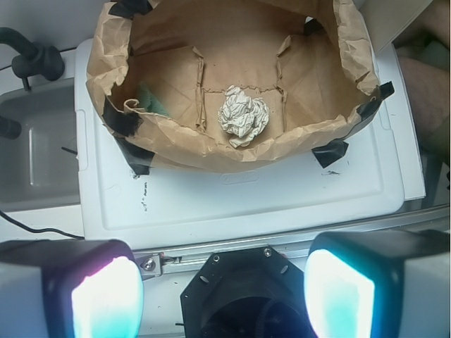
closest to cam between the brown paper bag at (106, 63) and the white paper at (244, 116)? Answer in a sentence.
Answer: Comparing how far the brown paper bag at (106, 63) and the white paper at (244, 116) are from the camera, the nearer is the brown paper bag.
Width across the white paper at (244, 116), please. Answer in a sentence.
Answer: The estimated width of the white paper at (244, 116) is 59 mm.
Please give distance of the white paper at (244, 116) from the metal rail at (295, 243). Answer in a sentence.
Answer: Taking depth into account, the white paper at (244, 116) and the metal rail at (295, 243) are 168 mm apart.
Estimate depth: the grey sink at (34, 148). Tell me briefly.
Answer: The grey sink at (34, 148) sits 392 mm from the camera.
